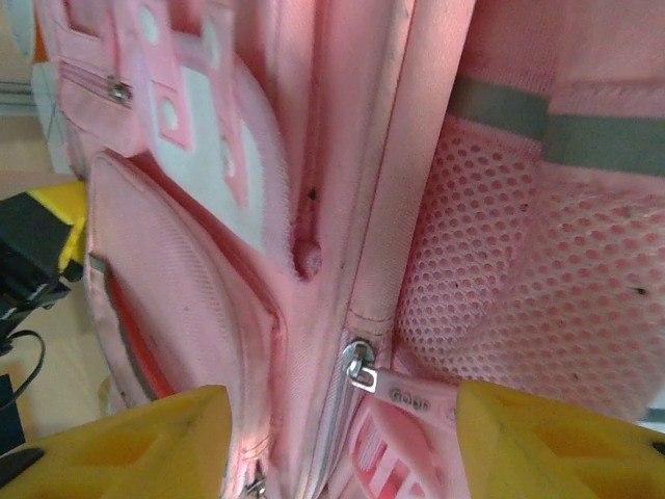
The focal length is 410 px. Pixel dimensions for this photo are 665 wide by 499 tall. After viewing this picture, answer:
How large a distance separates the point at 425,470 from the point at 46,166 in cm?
80.8

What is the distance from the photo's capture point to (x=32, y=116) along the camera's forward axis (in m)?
0.705

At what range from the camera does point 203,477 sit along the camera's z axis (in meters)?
0.077

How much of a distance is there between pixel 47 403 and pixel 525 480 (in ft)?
2.478

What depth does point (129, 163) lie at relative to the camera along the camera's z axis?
22.6 centimetres

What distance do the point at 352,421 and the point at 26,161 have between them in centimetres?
78.2

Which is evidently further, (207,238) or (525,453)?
(207,238)

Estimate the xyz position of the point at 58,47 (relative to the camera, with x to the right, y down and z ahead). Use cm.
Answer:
(-17.3, -13.1, 25.7)

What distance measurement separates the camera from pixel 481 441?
7.8 centimetres

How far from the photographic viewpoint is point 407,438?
118mm

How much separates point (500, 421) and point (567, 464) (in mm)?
13

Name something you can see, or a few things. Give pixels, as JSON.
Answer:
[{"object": "mesh pocket", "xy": [520, 270]}]

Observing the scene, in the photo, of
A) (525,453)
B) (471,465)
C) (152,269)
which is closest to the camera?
(525,453)

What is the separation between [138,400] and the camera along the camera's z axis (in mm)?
262

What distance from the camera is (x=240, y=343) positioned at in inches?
5.94

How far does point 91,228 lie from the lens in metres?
0.294

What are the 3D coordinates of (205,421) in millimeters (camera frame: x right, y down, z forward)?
(-24, 32, 79)

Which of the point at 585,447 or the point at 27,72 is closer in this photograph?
the point at 585,447
